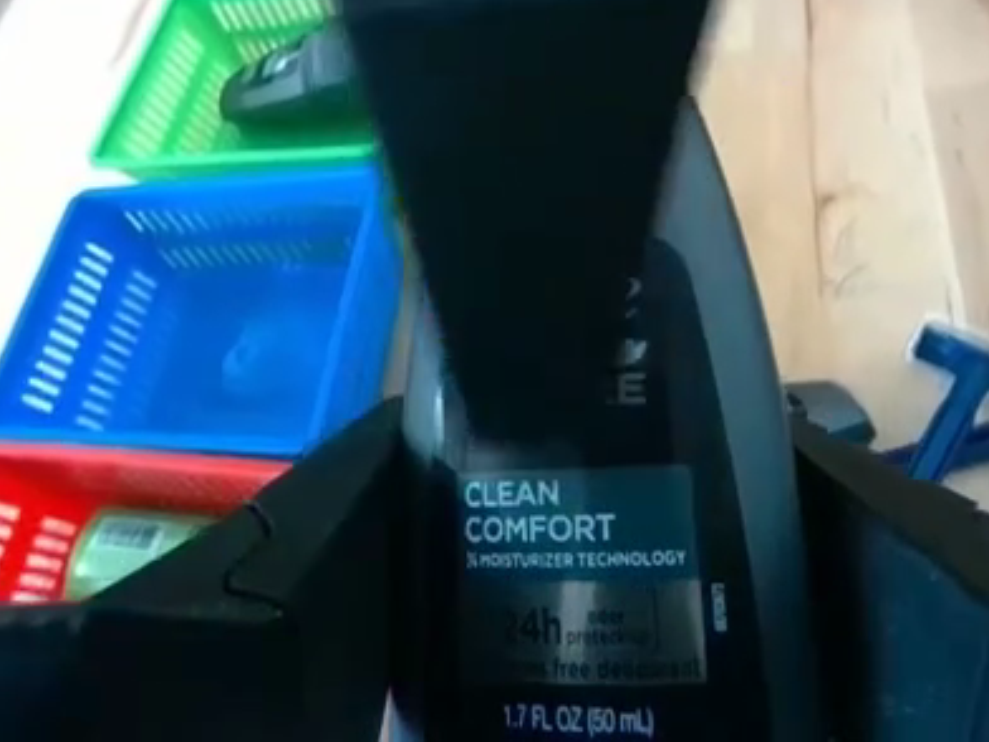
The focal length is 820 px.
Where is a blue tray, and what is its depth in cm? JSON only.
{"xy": [198, 339], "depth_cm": 36.6}
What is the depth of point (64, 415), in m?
0.336
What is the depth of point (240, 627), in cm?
5.2
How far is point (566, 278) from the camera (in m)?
0.064
